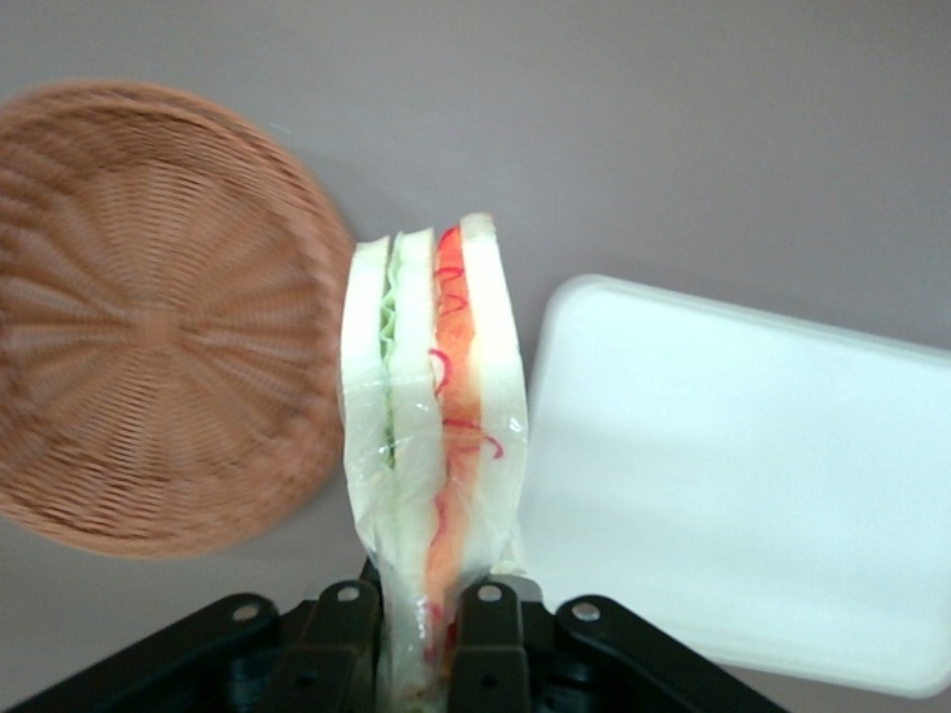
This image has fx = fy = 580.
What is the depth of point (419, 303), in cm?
14.4
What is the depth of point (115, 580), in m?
0.423
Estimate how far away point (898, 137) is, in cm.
40.7
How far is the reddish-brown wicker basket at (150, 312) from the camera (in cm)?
35.7
